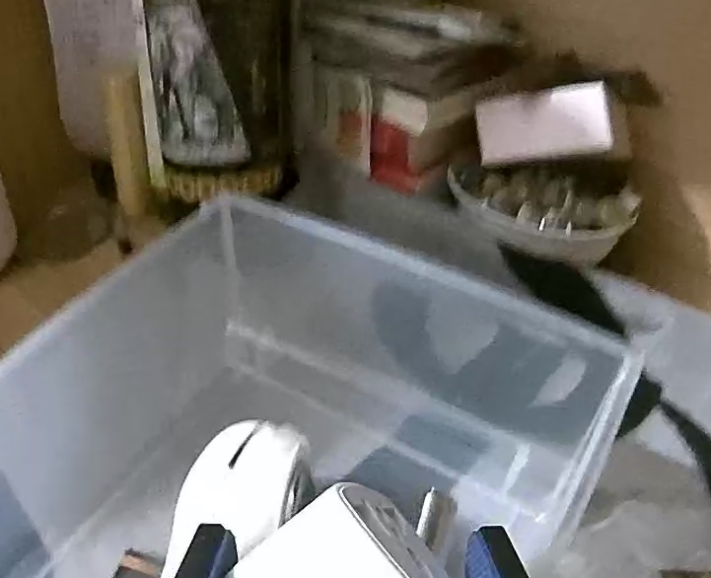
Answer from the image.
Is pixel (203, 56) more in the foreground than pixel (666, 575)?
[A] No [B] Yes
A

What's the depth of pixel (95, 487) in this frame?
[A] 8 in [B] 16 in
A

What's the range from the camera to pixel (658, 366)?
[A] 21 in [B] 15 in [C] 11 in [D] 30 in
C

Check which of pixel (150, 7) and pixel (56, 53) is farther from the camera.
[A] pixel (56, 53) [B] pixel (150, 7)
A

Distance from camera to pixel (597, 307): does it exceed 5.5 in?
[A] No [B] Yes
B

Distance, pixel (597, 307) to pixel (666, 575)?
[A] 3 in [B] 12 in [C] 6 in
C

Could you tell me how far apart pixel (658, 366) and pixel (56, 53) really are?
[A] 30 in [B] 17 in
B

